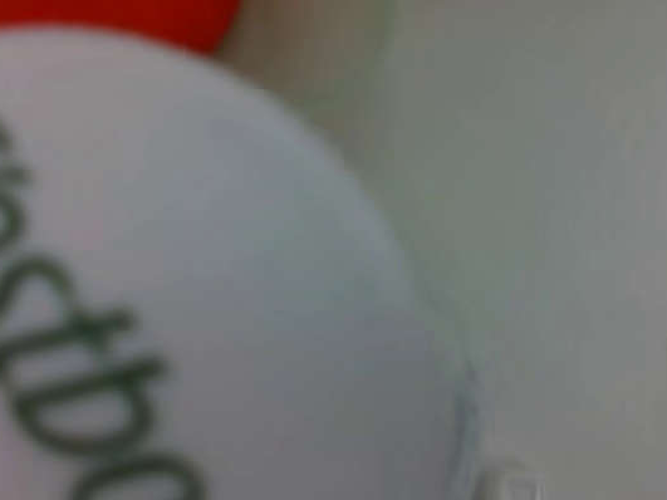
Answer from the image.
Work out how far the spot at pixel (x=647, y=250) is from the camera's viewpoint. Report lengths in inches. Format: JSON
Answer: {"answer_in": 8.1}
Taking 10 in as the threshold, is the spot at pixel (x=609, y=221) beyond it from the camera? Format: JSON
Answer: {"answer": false}
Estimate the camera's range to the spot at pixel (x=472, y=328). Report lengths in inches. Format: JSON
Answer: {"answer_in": 7.9}
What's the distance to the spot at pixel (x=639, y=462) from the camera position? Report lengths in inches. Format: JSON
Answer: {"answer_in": 7.7}
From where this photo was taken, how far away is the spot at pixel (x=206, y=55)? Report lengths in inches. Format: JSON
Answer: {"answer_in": 8.2}
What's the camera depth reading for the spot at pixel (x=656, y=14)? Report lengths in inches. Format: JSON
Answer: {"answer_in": 8.6}
